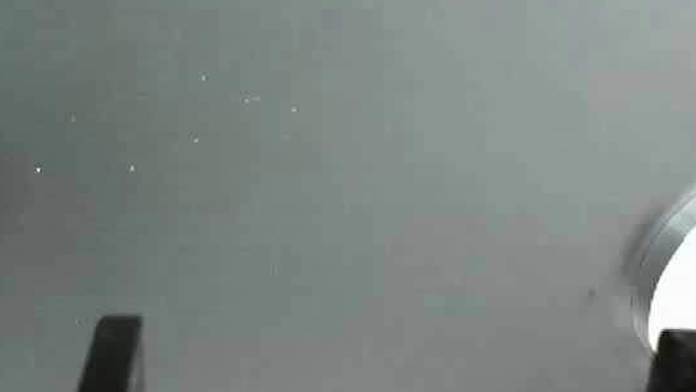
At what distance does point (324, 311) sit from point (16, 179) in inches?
7.28

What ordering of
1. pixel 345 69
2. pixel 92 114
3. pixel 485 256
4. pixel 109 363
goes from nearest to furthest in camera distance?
pixel 109 363, pixel 92 114, pixel 345 69, pixel 485 256

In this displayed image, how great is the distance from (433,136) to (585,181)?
0.319ft

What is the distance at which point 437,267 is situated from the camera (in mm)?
535

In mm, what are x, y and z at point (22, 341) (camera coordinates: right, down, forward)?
(-171, 77, 476)

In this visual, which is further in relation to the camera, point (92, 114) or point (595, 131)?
point (595, 131)

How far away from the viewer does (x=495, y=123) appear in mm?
508

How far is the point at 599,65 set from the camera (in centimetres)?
51.2

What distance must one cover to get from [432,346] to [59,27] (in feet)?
0.924

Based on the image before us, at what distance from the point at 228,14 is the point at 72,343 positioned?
0.193 meters

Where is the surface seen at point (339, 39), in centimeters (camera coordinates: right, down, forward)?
(-0.5, -7.5, 46.1)

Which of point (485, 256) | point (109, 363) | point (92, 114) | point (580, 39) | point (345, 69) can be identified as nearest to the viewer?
point (109, 363)

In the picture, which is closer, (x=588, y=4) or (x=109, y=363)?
(x=109, y=363)

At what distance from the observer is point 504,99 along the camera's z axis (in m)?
0.503

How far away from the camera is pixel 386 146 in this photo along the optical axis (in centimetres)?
49.4

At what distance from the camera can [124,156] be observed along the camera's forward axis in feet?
1.482

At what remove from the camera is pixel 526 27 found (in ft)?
1.606

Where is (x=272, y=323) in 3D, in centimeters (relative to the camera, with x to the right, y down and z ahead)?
(-4.2, 7.1, 51.8)

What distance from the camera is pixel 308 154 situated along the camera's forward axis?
48.1 cm

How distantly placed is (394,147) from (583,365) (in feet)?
0.675

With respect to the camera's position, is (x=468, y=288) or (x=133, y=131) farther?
(x=468, y=288)

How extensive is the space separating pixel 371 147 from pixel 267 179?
0.056 meters

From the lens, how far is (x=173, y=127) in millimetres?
453
